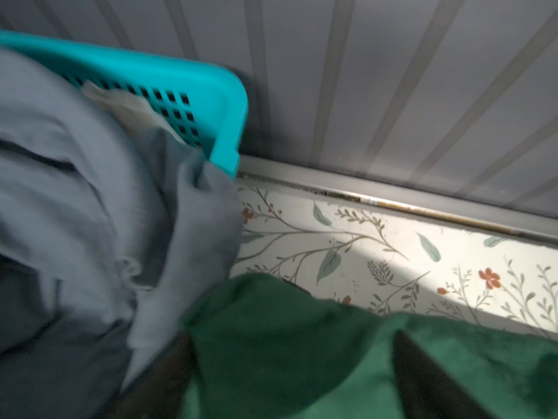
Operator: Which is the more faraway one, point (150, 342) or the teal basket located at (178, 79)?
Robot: teal basket located at (178, 79)
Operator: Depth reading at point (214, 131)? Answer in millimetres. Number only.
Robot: 187
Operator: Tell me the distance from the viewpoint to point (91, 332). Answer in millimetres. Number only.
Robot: 173
